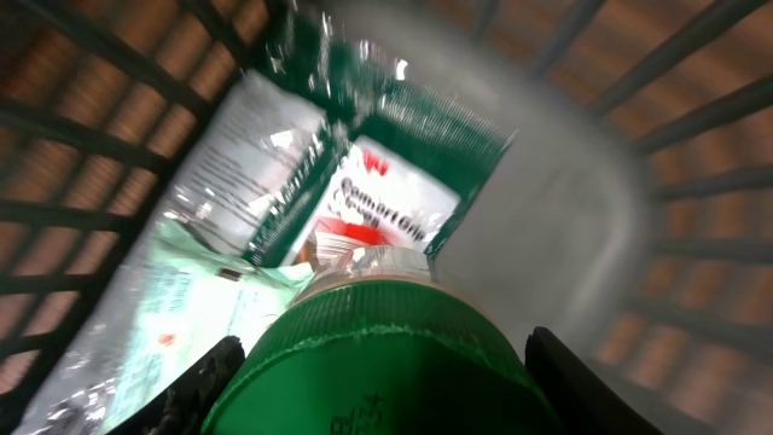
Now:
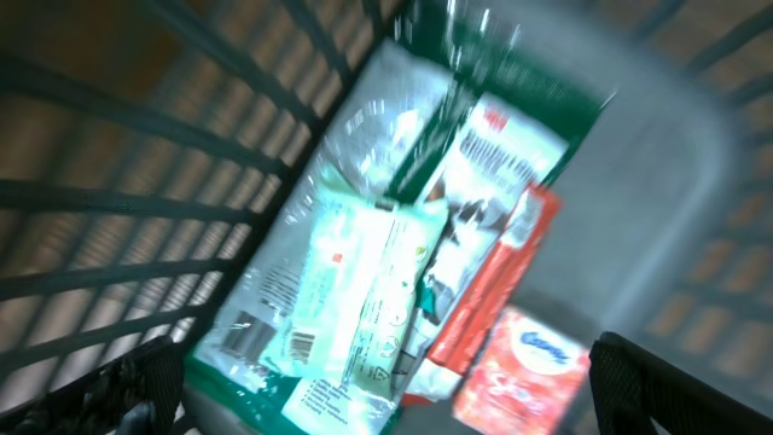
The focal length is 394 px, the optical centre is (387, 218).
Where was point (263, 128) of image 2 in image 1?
[56, 178]
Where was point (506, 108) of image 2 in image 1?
[386, 153]
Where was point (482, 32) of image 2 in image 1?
[362, 62]
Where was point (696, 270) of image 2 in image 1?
[605, 349]
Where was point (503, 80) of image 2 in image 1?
[385, 119]
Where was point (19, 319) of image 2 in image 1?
out of view
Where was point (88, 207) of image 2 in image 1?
out of view
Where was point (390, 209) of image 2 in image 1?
[238, 278]
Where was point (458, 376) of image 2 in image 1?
out of view
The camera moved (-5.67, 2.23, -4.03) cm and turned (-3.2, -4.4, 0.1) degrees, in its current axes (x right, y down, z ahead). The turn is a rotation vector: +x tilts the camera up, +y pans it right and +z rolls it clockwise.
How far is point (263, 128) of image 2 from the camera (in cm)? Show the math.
Same point in image 1: (56, 178)
Lens distortion: small
Without the rotation = (56, 178) rotated by (3.2, 4.4, -0.1) degrees = (102, 159)
Disparity in x = 102 − 263 = -161 px
Pixels from centre = 102 − 387 = -285 px
Depth = (focal length × move right − pixels from centre × move ahead) ÷ disparity = (394 × (-5.67) − (-285) × (-4.03)) ÷ (-161) = (-2233.98 − 1148.55) ÷ (-161) = -3382.53 ÷ (-161) = 21.0 cm
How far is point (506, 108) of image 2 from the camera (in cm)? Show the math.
Same point in image 1: (386, 153)
Lens distortion: small
Without the rotation = (386, 153) rotated by (3.2, 4.4, -0.1) degrees = (416, 130)
Disparity in x = 416 − 506 = -90 px
Pixels from centre = 416 − 387 = 29 px
Depth = (focal length × move right − pixels from centre × move ahead) ÷ disparity = (394 × (-5.67) − 29 × (-4.03)) ÷ (-90) = (-2233.98 − (-116.87)) ÷ (-90) = -2117.11 ÷ (-90) = 23.5 cm
